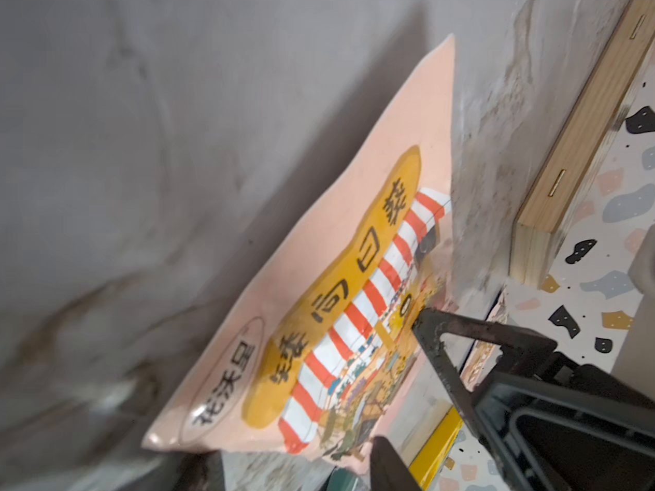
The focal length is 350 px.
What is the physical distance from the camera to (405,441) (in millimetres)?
280

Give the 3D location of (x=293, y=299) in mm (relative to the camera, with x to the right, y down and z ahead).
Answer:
(-9, 13, 85)

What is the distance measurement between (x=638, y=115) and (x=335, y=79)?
58.7cm

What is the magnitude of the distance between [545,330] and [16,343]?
0.643 metres

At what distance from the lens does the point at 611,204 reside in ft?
1.676

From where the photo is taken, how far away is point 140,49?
4.5 centimetres

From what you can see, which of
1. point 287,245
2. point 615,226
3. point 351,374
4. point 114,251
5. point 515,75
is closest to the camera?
point 114,251

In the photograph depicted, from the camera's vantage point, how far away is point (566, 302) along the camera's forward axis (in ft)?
1.780

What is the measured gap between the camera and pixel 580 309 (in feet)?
1.749

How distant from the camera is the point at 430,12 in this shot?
0.094 metres

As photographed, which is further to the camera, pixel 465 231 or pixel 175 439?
pixel 465 231

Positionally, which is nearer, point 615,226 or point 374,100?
point 374,100

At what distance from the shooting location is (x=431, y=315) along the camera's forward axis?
17.9 centimetres

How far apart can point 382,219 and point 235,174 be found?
53mm

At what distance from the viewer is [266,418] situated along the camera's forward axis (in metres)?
0.093

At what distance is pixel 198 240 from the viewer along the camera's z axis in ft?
0.201

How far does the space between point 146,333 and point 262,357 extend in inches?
1.24

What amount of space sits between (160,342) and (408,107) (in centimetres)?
7.8

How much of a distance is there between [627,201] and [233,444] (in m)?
0.600

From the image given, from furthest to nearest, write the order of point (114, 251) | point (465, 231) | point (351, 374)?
point (465, 231) > point (351, 374) > point (114, 251)

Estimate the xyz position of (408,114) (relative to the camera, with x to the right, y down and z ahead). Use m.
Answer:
(0.020, -0.031, 0.094)

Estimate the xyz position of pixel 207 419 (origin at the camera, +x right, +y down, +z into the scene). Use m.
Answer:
(-0.027, 0.037, 0.075)

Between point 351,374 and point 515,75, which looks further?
point 515,75
